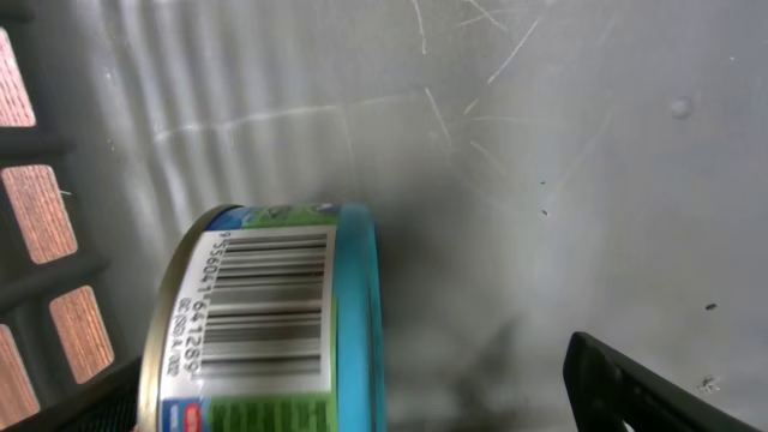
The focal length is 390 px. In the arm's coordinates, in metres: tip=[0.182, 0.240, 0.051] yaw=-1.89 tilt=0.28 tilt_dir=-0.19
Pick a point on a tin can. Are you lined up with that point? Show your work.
Tin can: pixel (262, 361)
Where the gripper would land: (386, 296)
Error right in the picture: about -0.018 m
Error up in the picture: about 0.015 m, ignoring height (the point only appears below the landing spot because of the viewpoint)
Picture right, in the arm's axes = (cos(yaw), sin(yaw)) = (cos(-1.89), sin(-1.89)) = (-0.314, -0.949)
Picture up, in the arm's axes = (-sin(yaw), cos(yaw)) = (0.949, -0.314)
Move = error right * picture right + error up * picture up = -0.018 * (-0.314, -0.949) + 0.015 * (0.949, -0.314) = (0.020, 0.012) m
New position = tip + move = (0.182, 0.240) + (0.020, 0.012) = (0.202, 0.252) m
Length of the move = sqrt(0.020^2 + 0.012^2) = 0.023 m
Lined up (within 0.02 m)? 0.023 >= 0.02, so no
